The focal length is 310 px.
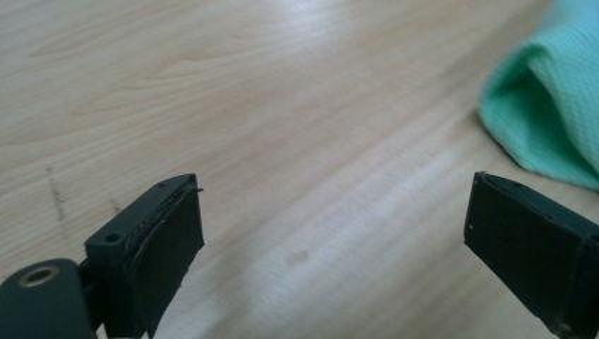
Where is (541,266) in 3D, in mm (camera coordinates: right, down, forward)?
(55, 22, 69)

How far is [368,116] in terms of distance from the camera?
5.82 inches

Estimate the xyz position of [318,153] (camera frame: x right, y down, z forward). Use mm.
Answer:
(9, -7, 139)

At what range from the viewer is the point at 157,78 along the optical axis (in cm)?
16.1

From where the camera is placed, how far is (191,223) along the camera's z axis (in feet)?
0.28

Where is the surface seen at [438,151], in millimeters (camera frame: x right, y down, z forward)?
(64, -8, 138)

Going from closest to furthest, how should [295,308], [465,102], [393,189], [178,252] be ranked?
[178,252] → [295,308] → [393,189] → [465,102]

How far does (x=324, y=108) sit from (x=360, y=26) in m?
0.06

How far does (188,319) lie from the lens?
0.11m

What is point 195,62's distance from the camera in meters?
0.17

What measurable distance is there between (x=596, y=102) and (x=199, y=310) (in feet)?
0.55

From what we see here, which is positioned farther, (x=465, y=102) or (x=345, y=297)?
(x=465, y=102)

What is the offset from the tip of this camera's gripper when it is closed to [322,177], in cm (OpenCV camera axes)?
(0.0, -0.3, 2.1)

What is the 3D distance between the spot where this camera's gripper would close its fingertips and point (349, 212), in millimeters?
20

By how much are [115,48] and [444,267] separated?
199 mm

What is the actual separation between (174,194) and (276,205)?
0.06m

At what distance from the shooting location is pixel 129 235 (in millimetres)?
61

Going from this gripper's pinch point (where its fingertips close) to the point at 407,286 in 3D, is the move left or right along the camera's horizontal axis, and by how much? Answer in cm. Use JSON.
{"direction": "right", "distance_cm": 3.0}

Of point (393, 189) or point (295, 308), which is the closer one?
point (295, 308)

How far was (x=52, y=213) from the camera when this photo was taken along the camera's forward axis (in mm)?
128

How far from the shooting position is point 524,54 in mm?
120

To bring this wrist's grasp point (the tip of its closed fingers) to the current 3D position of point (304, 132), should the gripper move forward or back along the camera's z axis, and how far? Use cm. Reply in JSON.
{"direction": "forward", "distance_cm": 3.2}

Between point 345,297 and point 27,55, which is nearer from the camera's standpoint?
point 345,297

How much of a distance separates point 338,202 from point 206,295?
0.06 meters

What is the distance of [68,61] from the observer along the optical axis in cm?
16.8

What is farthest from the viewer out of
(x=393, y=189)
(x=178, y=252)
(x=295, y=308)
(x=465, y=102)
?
(x=465, y=102)

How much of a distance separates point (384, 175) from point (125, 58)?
153 millimetres
